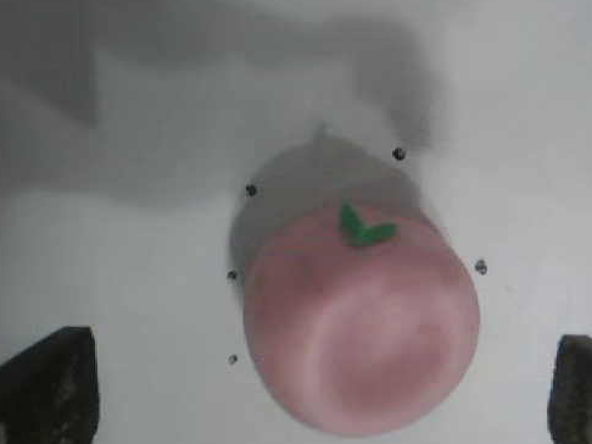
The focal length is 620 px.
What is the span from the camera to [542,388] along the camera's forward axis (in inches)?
6.50

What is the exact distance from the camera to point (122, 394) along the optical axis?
0.574ft

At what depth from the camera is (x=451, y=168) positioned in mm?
154

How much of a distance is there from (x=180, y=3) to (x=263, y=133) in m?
0.036

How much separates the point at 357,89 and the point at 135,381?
0.098m

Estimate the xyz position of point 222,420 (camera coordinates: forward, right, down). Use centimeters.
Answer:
(17.4, -2.0, 5.4)

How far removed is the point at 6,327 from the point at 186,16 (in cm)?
9.5

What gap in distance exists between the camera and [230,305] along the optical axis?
0.168 meters

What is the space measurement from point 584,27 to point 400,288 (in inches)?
2.94

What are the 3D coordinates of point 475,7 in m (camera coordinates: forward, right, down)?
(0.145, 0.042, -0.050)

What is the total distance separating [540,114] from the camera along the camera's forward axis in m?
0.149

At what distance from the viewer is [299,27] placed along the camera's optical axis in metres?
0.149

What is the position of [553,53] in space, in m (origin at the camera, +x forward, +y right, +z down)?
(0.145, 0.061, -0.040)

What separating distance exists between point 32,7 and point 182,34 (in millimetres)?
37

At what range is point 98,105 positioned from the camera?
158 millimetres

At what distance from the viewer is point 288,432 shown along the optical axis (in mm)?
174

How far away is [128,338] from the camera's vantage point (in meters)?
0.171

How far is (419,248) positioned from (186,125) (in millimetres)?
65
